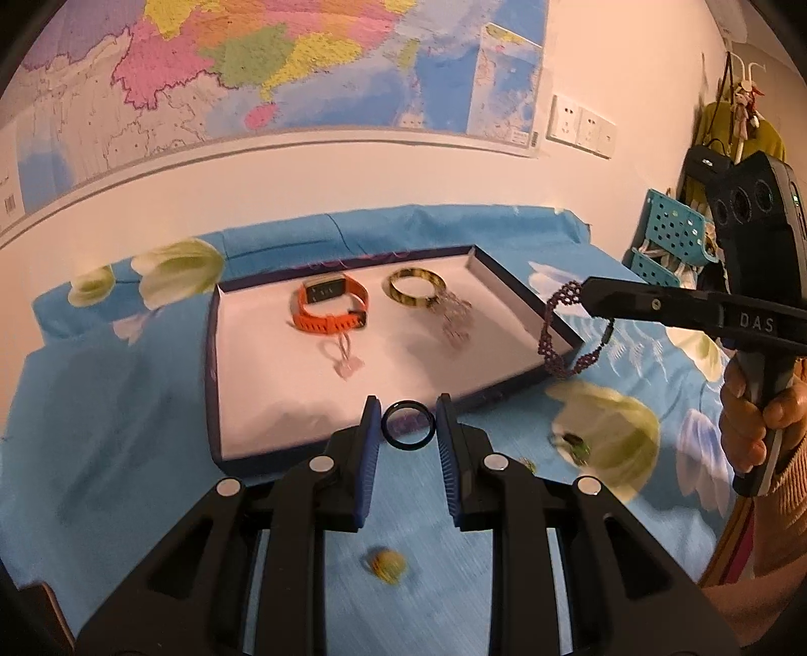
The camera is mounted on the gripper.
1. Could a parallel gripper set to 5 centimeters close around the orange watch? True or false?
false
